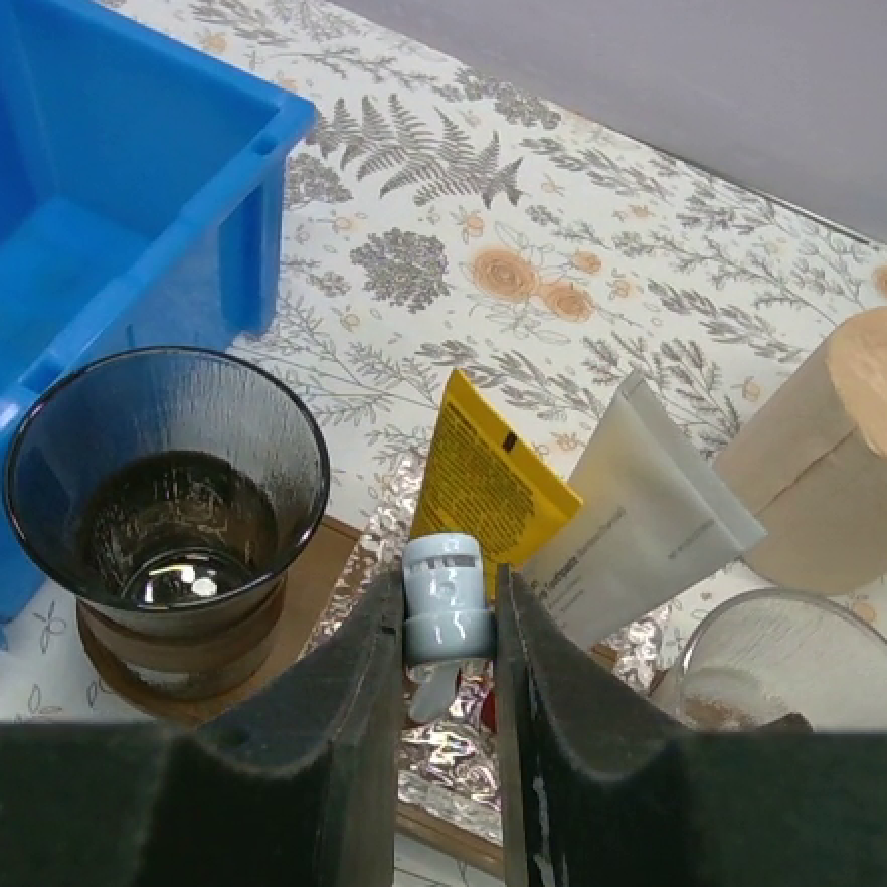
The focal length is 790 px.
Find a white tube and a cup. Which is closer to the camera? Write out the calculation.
White tube: pixel (662, 523), depth ≈ 19.3 cm
Cup: pixel (165, 481), depth ≈ 25.9 cm
Compare the depths: 19.3 < 25.9
Closer to the camera: white tube
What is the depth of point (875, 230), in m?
0.586
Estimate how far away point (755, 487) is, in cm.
38.0
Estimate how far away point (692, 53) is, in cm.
53.4
